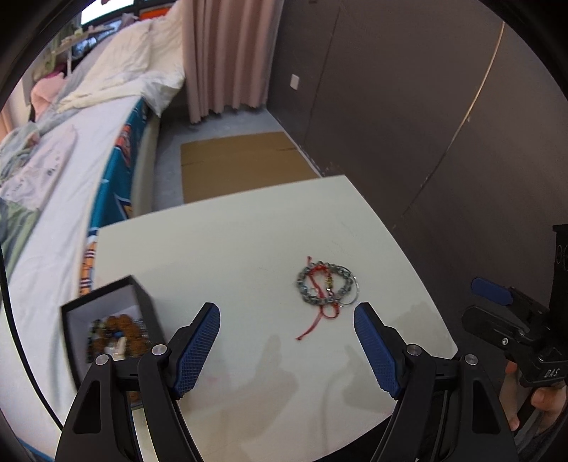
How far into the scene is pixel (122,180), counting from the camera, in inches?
15.2 in.
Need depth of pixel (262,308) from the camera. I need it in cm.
23.3 cm.
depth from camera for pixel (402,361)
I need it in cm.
6.5 cm.
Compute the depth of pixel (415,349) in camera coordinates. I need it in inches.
2.7 in.
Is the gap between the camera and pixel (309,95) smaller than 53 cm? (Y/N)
N.
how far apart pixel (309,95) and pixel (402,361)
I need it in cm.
125.9 cm.
